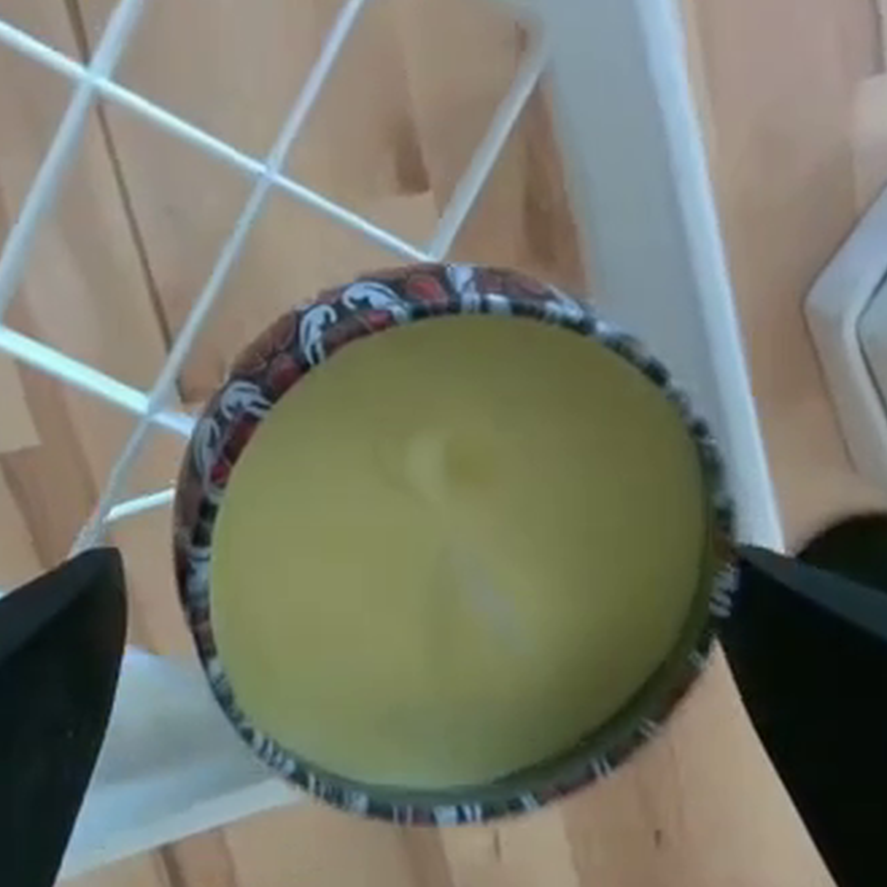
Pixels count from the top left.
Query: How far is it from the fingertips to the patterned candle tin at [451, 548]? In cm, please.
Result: My estimate: 0.9 centimetres.
